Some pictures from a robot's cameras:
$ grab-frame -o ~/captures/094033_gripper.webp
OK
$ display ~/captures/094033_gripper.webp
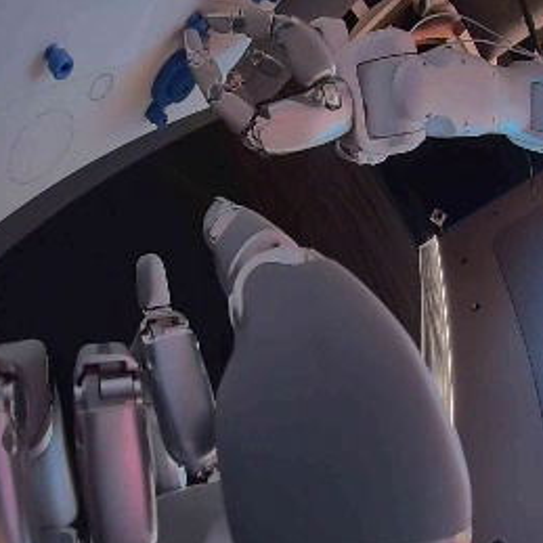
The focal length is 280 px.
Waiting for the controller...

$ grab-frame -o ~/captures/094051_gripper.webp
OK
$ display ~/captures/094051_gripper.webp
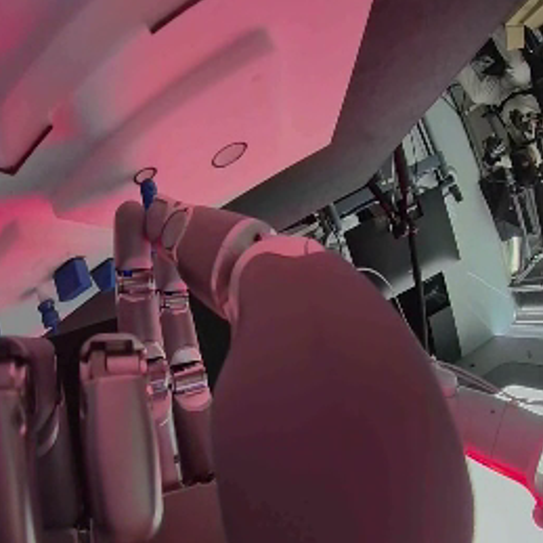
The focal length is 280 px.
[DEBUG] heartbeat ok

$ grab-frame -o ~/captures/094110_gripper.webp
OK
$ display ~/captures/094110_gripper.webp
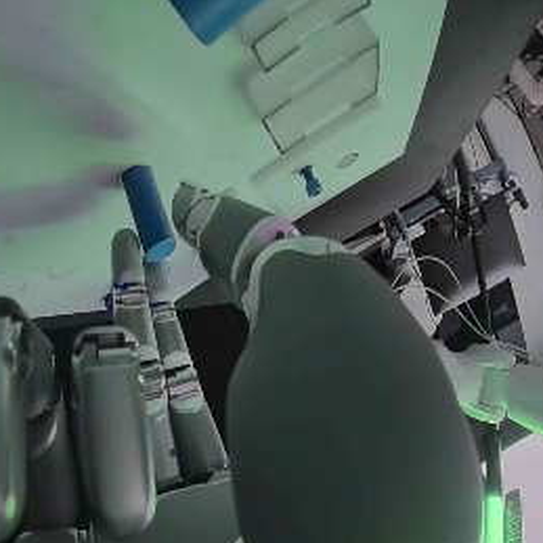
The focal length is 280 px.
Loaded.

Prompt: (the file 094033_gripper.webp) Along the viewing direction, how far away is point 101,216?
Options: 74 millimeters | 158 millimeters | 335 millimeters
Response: 335 millimeters

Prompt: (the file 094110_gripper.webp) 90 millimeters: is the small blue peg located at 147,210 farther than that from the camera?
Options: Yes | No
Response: Yes

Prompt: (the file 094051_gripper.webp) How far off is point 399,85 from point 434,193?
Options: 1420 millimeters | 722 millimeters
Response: 1420 millimeters

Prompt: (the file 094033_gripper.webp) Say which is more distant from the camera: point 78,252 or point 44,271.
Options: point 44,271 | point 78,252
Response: point 78,252

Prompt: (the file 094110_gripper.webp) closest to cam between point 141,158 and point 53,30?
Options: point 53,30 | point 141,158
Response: point 53,30

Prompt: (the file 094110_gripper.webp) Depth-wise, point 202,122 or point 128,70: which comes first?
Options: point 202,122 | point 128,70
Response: point 128,70

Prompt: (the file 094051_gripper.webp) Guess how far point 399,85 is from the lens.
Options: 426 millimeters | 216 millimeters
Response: 216 millimeters

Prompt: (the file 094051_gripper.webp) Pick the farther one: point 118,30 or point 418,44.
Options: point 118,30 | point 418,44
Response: point 418,44

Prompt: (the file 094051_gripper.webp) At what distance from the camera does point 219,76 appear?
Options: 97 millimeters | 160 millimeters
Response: 97 millimeters

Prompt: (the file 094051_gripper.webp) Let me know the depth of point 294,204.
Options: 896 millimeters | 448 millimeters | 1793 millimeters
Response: 448 millimeters

